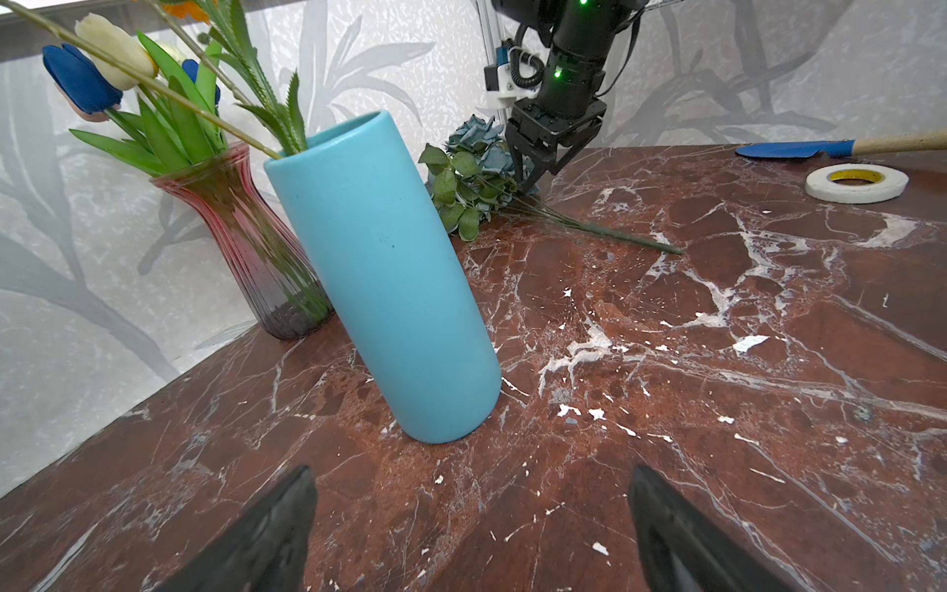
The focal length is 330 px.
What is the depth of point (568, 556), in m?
0.194
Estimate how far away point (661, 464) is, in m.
0.216
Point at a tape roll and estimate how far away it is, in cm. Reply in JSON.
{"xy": [826, 175], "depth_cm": 37.7}
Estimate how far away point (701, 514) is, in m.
0.072
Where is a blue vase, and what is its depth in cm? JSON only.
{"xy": [350, 188], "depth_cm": 16.5}
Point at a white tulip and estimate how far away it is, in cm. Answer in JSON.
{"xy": [96, 31], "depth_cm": 25.1}
